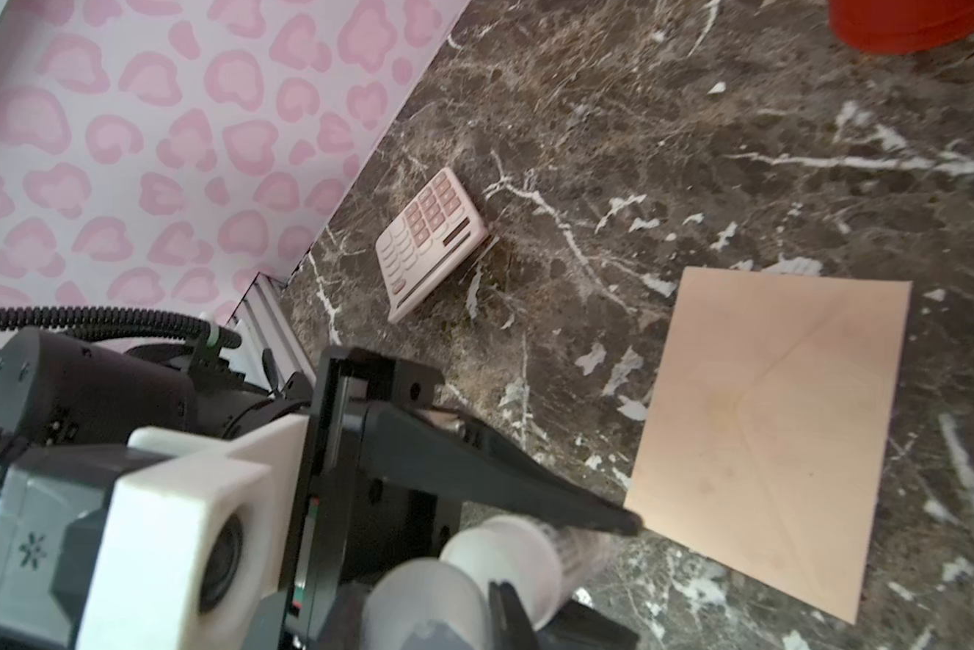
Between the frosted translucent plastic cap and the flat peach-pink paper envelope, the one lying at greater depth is the flat peach-pink paper envelope.
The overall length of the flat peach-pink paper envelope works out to 16.0 centimetres.
